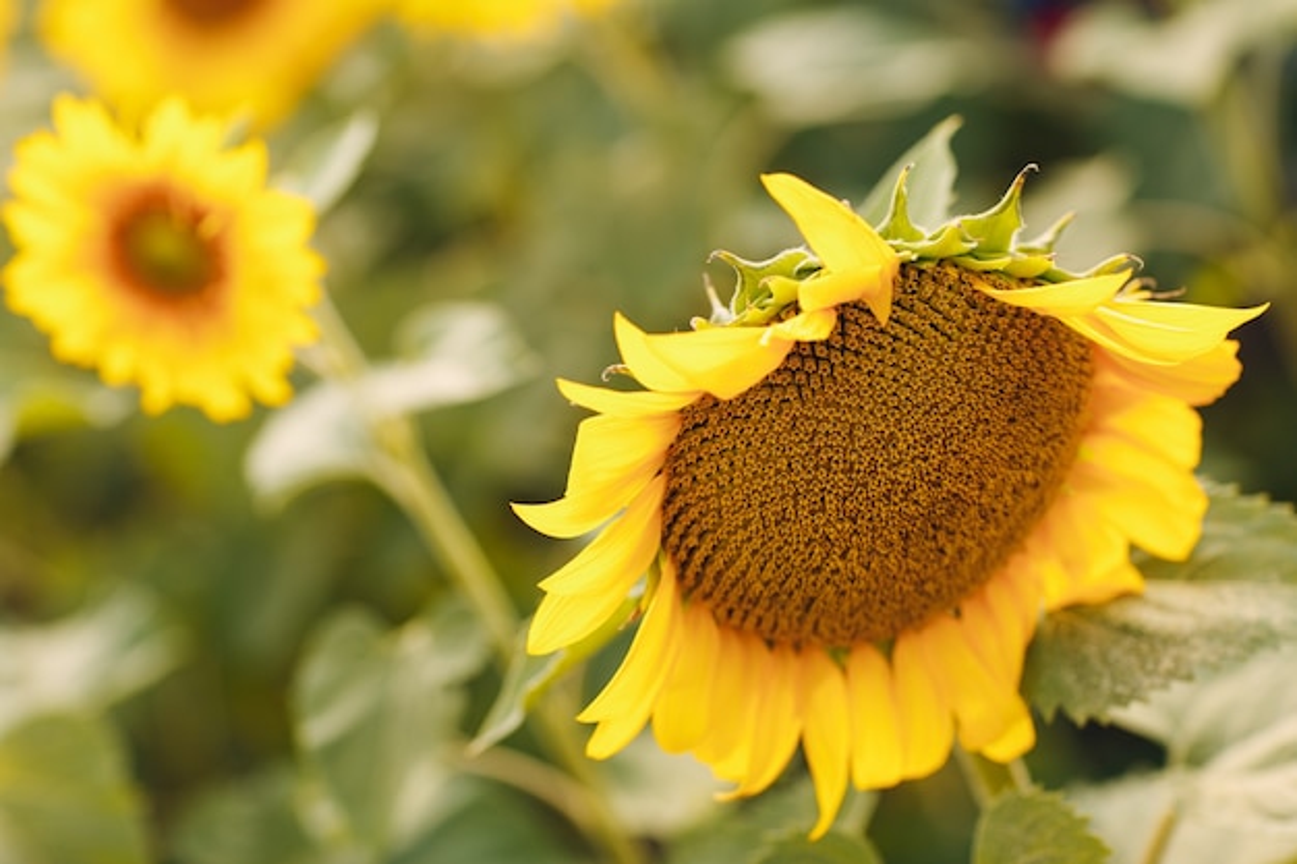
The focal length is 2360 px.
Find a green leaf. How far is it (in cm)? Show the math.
Position in the image: (384, 394)
Edges: (247, 479), (510, 326)
Size in pixels = √((510 − 247)² + (479 − 326)²) = 304 px
Actual size ≈ 11.1 cm
Distance from the camera = focal length × actual size ÷ size in pixels = 2360 × 11.1 ÷ 304 = 86.2 cm
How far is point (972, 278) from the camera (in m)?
0.606
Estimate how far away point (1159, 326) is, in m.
0.594
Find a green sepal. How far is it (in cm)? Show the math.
Position in the image: (765, 284)
Edges: (711, 322), (813, 255)
Size in pixels = √((813 − 711)² + (322 − 255)²) = 122 px
Actual size ≈ 3.1 cm
Distance from the camera = focal length × actual size ÷ size in pixels = 2360 × 3.1 ÷ 122 = 60.0 cm
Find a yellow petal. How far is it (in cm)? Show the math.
Position in the image: (637, 676)
Edges: (597, 757), (674, 581)
Size in pixels = √((674 − 597)² + (757 − 581)²) = 192 px
Actual size ≈ 5.1 cm
Distance from the camera = focal length × actual size ÷ size in pixels = 2360 × 5.1 ÷ 192 = 62.7 cm
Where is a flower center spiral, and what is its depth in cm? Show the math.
Position in the image: (875, 465)
Edges: (684, 589), (1078, 336)
Size in pixels = √((1078 − 684)² + (589 − 336)²) = 468 px
Actual size ≈ 12.5 cm
Distance from the camera = focal length × actual size ÷ size in pixels = 2360 × 12.5 ÷ 468 = 63.0 cm
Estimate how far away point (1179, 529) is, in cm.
65.3
